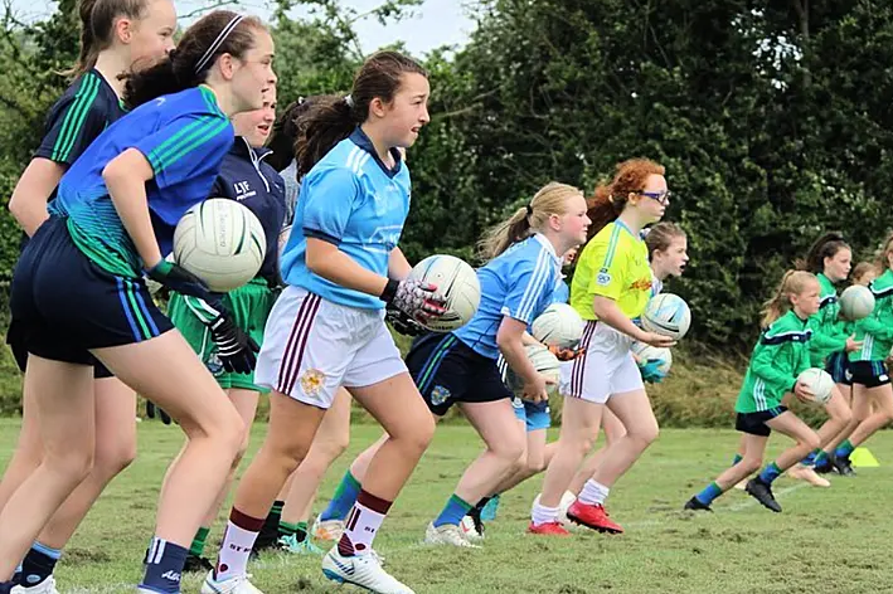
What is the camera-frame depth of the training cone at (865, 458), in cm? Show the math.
Edges: (850, 459), (877, 459)
True span across the view ~ 24.7 cm
Apparent span = 877 - 850 = 27 px
Focal length ~ 1600 px
Distance from the camera = focal length * true span / apparent span = 1600 * 24.7 / 27 = 1463.7 cm
